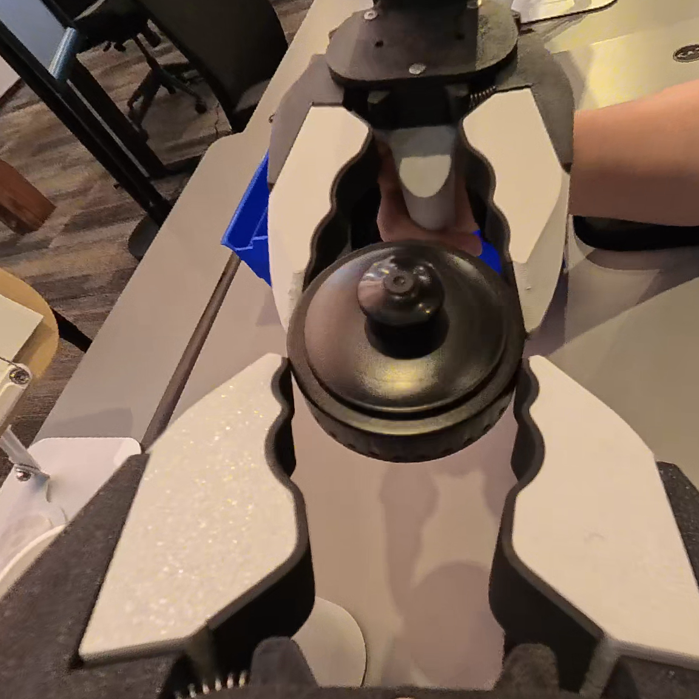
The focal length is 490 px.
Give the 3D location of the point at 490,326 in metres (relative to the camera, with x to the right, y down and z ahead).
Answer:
(0.038, -0.005, 0.123)

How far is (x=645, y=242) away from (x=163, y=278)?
1.843 feet

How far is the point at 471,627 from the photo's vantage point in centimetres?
28.2

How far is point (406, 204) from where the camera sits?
0.226m

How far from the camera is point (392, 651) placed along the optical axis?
0.294m

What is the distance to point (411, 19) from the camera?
19.9 cm

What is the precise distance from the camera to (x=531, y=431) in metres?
0.094

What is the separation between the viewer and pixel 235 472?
3.47 inches

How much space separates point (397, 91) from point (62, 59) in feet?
3.008

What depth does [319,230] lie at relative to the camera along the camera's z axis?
0.162m

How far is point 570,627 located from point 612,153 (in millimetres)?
336

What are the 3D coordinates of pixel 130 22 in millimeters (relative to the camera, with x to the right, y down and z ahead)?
(-1055, -1624, 2795)

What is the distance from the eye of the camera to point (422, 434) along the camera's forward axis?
0.115 m

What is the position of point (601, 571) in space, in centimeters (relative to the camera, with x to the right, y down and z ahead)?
(3.7, 3.2, 6.4)

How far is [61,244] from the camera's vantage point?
2702 mm
